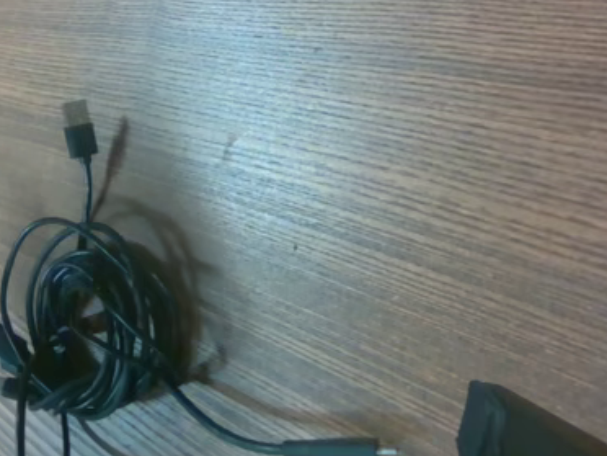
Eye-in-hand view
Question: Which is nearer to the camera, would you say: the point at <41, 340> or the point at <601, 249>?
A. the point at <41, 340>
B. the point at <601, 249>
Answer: B

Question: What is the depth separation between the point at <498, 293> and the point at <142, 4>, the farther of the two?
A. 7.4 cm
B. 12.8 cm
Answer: A

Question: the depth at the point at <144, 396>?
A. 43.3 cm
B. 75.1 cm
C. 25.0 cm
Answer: C

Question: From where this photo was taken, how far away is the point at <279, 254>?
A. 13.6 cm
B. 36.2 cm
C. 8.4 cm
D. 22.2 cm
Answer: D

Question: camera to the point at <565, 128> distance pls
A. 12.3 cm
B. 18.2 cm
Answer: B

